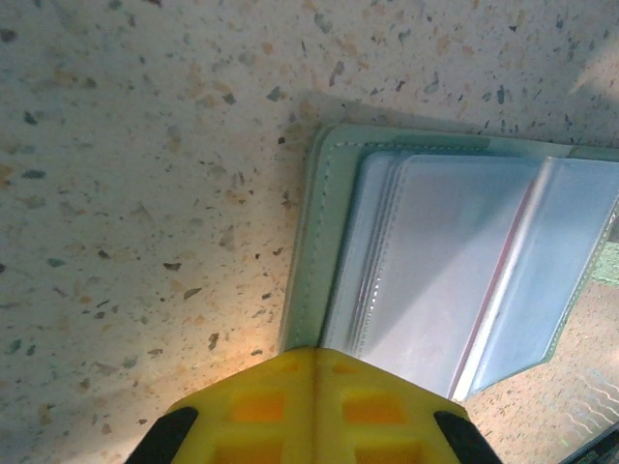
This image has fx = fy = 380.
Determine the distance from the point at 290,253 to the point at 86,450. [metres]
0.059 meters

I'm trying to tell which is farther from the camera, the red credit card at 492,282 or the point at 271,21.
The red credit card at 492,282

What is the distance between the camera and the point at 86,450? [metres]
0.078 meters

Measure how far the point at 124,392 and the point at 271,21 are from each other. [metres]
0.077 meters

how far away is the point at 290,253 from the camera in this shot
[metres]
0.085 meters

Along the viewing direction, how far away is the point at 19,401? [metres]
0.067 meters

